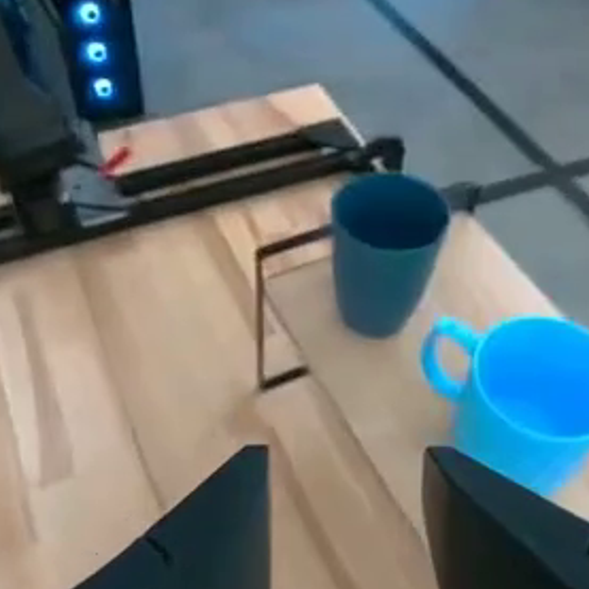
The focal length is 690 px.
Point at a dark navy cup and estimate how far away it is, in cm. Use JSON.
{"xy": [390, 211], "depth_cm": 49.4}
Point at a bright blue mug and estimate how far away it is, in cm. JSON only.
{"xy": [541, 398], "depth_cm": 43.4}
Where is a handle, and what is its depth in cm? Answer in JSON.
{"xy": [451, 328], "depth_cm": 42.1}
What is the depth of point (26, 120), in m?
0.662
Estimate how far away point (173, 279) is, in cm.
74.9
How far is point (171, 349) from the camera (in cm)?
69.1
